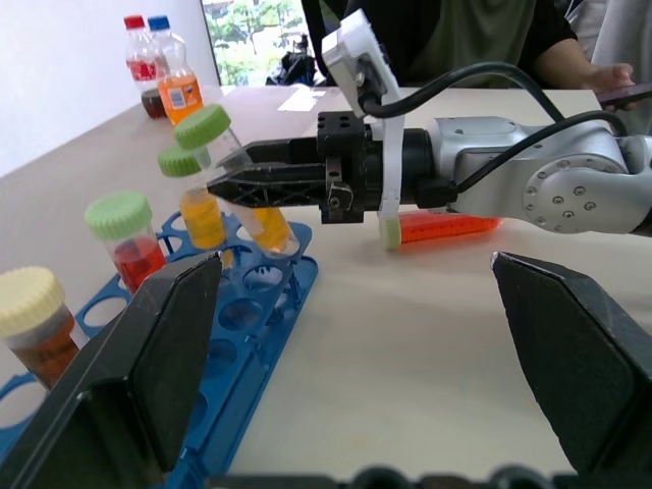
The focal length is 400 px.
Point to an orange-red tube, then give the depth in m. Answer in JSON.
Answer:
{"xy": [448, 225], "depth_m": 0.349}

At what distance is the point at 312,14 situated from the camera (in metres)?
0.926

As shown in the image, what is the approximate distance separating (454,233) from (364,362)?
0.151m

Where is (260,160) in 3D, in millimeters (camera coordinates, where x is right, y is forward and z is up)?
(-42, 265, 56)

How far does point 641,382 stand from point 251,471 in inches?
8.42

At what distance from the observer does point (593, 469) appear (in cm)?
6.7

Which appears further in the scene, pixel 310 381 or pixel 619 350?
pixel 310 381

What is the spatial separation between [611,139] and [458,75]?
10.3 cm

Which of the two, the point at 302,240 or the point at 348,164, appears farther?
the point at 302,240

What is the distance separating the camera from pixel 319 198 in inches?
9.61

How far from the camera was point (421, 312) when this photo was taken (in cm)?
29.6

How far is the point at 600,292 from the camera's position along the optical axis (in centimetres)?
7.3

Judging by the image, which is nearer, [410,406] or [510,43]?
[410,406]

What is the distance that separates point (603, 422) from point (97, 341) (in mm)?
82

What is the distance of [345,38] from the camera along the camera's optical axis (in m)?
0.196

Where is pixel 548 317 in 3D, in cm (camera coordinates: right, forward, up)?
(4.4, 7.9, -1.4)

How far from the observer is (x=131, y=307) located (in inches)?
2.73

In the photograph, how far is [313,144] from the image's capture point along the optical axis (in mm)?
260
